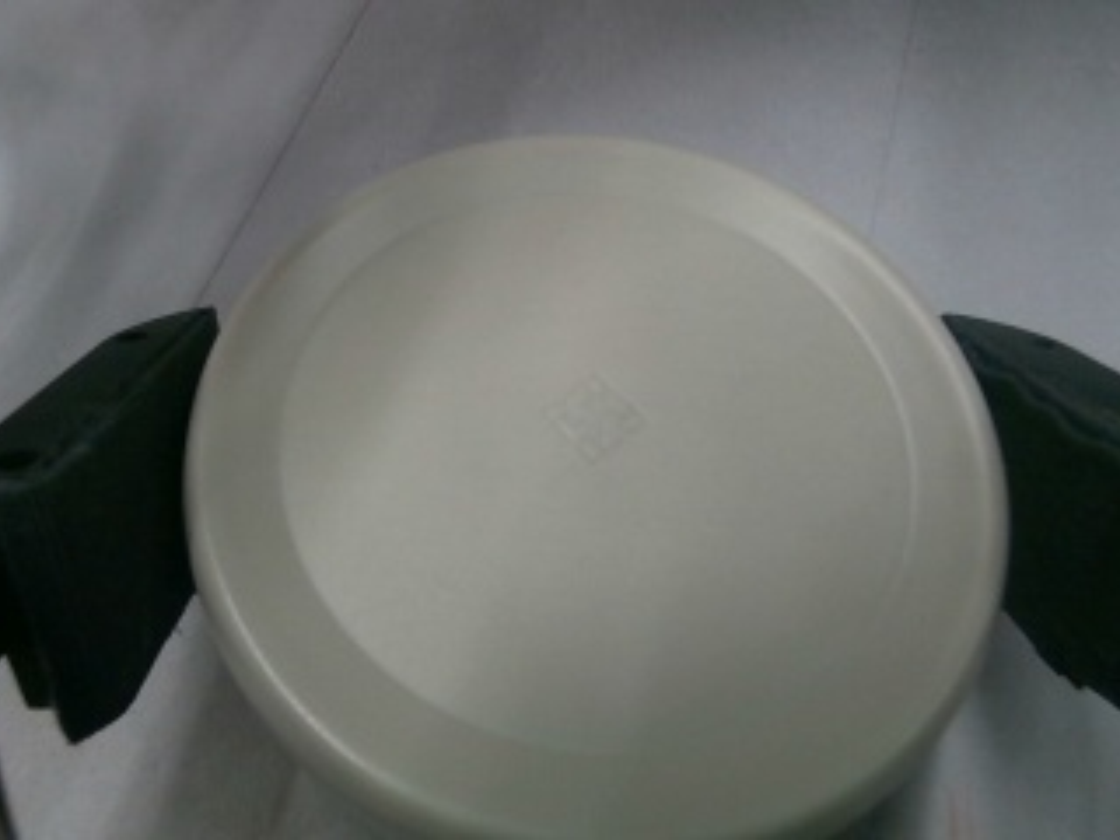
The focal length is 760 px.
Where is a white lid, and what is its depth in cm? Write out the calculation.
Position in the image: (589, 481)
Edge pixels: (187, 488), (1002, 488)
Span in pixels = 1002 - 187 = 815 px
Actual span ≈ 7.6 cm
Depth = focal length × actual span / span in pixels = 760 × 7.6 / 815 = 7.1 cm
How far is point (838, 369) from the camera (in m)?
0.08
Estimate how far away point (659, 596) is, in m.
0.07
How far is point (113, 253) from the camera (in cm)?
11.6
